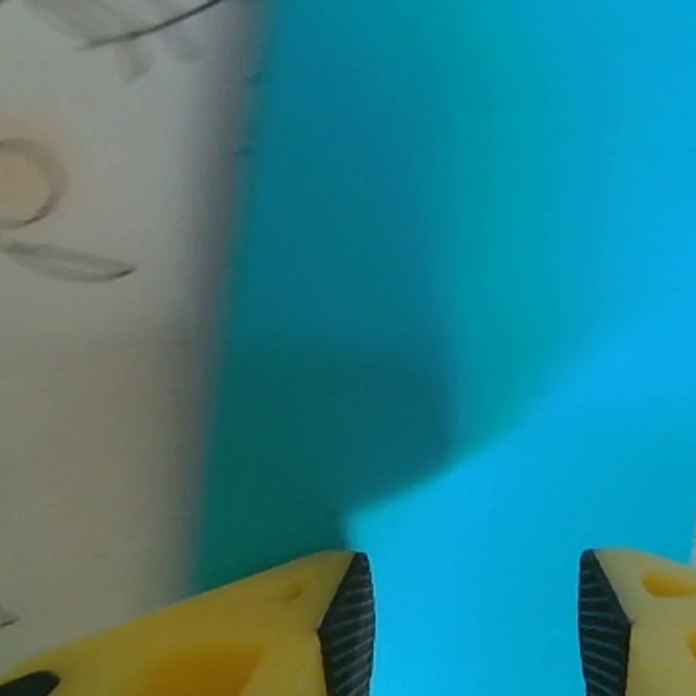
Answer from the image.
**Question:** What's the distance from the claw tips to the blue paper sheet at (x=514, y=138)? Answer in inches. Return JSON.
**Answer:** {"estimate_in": 2}

